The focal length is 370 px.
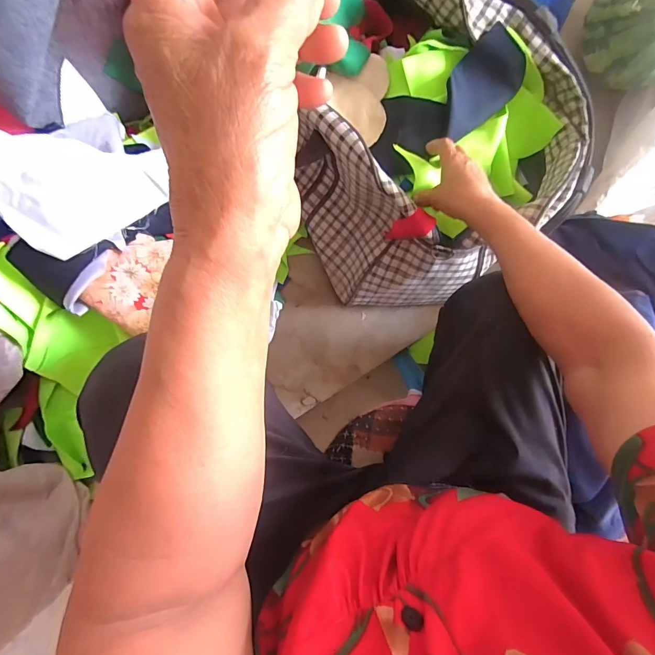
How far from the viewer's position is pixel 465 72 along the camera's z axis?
0.495m

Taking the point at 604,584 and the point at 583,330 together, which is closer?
the point at 604,584

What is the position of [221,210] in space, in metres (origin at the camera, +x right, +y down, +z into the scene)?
(-0.037, -0.041, 0.138)

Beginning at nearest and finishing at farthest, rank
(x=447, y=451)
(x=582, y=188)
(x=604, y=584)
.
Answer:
1. (x=604, y=584)
2. (x=447, y=451)
3. (x=582, y=188)

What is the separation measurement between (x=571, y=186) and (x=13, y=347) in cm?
70.0

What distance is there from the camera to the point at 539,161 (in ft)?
1.786

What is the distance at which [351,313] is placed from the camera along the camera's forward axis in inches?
26.26

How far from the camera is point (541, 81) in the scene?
49.1cm

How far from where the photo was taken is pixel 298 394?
672mm

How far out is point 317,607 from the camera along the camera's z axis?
7.79 inches

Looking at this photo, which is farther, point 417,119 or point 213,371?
point 417,119

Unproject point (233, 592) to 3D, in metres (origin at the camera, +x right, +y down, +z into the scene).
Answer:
(-0.053, 0.153, 0.211)

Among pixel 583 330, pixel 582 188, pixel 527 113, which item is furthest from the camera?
pixel 527 113

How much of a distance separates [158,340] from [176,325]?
0.037 feet

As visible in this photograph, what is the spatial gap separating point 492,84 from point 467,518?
0.541 metres

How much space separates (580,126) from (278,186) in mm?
539

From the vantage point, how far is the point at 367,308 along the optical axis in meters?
0.669

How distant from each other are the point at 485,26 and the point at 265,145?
1.667ft

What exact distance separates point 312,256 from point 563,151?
1.323 feet

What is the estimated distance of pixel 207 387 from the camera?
0.542 ft

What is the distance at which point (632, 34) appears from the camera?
54.1cm

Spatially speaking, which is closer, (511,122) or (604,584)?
(604,584)

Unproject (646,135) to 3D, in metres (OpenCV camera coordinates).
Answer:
(0.536, -0.320, 0.590)
